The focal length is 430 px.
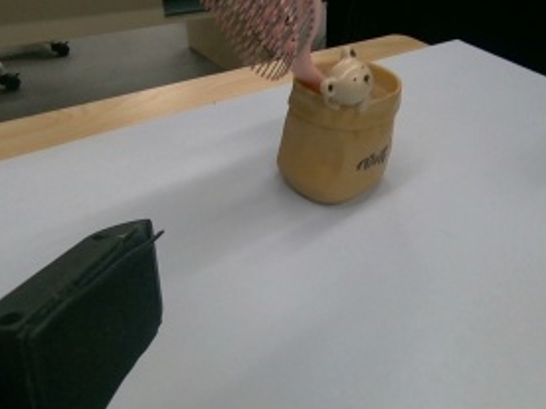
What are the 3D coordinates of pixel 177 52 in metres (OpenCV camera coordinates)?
(-0.436, -0.705, 2.052)

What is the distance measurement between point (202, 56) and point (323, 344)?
199.9cm

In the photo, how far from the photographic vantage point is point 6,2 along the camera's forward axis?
3.894ft

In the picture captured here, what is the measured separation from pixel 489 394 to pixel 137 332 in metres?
0.19

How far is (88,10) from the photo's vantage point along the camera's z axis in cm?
129.7

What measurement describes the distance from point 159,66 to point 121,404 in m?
1.91

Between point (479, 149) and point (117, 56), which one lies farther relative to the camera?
point (117, 56)

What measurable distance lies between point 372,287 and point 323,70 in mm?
154

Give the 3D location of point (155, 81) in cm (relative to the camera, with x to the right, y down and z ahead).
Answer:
(-47.2, -49.9, 181.5)

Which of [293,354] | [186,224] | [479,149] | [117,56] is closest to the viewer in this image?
[293,354]

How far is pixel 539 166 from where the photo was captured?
0.35 meters

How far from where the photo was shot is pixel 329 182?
28.7 cm

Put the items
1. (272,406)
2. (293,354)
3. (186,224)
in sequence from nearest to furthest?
(272,406) → (293,354) → (186,224)

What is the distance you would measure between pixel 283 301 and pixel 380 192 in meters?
0.13

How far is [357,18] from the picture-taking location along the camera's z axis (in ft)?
4.61

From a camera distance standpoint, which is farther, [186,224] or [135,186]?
[135,186]

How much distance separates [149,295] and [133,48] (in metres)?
2.20

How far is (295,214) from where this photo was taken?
0.974 ft

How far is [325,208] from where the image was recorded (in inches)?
11.92

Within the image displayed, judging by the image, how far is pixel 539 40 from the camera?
108.4 centimetres

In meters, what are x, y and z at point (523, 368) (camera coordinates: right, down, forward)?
(0.130, 0.086, 0.208)

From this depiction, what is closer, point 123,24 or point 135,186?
point 135,186

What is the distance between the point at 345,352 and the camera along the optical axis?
0.22m
